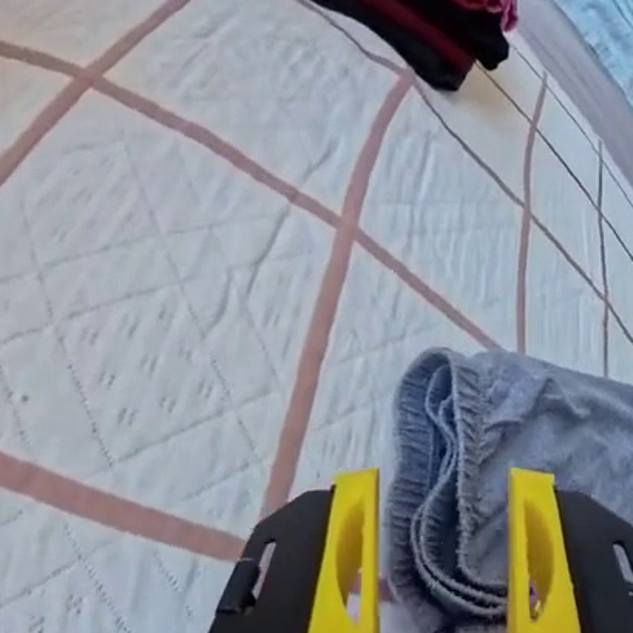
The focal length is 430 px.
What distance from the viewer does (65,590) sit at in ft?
0.434

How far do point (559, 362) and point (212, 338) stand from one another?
310 mm

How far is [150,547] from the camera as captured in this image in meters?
0.154

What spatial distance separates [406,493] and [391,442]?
30 millimetres

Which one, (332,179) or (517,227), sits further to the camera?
(517,227)

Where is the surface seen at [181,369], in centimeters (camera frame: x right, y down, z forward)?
(-6.0, 2.0, 19.3)

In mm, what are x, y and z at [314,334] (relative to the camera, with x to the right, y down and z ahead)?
(-1, 9, 233)

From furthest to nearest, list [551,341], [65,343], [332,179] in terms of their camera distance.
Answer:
[551,341]
[332,179]
[65,343]

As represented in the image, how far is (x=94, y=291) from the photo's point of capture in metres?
0.189

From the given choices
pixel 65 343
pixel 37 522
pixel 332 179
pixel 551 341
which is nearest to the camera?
pixel 37 522

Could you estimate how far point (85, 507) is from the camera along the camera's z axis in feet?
0.493

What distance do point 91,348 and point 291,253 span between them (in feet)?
0.373

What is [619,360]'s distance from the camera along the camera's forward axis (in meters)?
0.449

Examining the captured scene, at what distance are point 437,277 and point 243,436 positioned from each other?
180 millimetres

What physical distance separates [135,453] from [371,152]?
0.251 metres

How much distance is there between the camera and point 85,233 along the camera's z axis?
19.8 centimetres

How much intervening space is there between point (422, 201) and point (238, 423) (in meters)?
0.218

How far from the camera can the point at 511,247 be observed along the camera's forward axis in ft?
1.226

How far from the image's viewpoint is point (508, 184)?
41.3cm

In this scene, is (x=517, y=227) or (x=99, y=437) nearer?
(x=99, y=437)

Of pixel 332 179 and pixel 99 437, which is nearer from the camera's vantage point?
pixel 99 437

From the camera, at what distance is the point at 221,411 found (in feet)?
0.634

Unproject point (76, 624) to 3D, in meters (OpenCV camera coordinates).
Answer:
(-0.102, 0.104, 0.128)
